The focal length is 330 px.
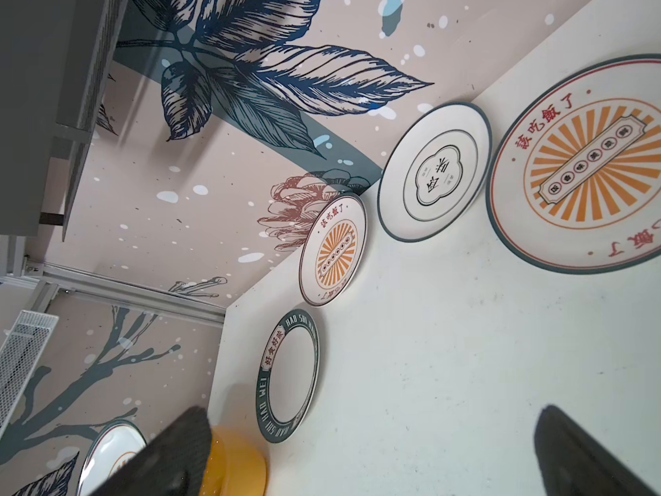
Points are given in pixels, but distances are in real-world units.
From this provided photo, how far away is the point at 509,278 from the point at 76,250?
812 millimetres

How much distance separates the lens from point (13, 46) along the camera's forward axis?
0.760 ft

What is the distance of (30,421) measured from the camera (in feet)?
2.274

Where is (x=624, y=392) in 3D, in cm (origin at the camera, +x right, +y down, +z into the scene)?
(19.7, 9.0, 20.0)

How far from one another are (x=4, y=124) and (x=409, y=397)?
40.7cm

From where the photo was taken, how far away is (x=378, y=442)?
0.362m

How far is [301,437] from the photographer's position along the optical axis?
47.6cm

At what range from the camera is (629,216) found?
0.219 metres

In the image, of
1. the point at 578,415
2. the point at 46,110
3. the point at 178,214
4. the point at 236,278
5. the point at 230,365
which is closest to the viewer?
the point at 578,415

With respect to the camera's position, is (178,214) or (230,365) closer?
(178,214)

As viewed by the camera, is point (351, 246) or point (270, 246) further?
point (270, 246)

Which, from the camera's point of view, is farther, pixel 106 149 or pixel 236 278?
pixel 236 278

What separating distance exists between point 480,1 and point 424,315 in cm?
32.7

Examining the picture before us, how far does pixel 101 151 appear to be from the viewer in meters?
0.537

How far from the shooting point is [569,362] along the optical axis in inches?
9.14

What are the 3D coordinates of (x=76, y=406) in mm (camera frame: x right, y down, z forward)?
(-489, 289, 734)

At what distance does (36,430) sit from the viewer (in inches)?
27.25

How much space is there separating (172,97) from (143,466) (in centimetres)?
47.2

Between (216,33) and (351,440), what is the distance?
0.465m

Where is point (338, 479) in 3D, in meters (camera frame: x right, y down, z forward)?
(0.013, 0.249, 0.395)

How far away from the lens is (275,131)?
1.605ft

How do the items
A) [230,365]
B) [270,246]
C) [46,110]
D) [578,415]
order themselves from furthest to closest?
[230,365], [270,246], [46,110], [578,415]

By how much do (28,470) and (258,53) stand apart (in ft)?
2.530
